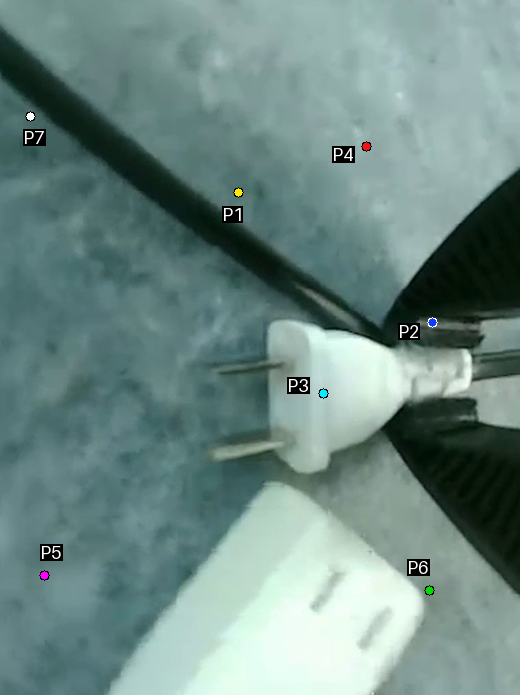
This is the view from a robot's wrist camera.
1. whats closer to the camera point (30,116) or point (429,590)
point (30,116)
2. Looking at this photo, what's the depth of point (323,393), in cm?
9.1
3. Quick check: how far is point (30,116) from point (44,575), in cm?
6.3
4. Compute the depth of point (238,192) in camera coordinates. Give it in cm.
9.6
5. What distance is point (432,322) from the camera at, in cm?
10.5
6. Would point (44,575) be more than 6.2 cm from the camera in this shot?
yes
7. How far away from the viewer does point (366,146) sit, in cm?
10.5
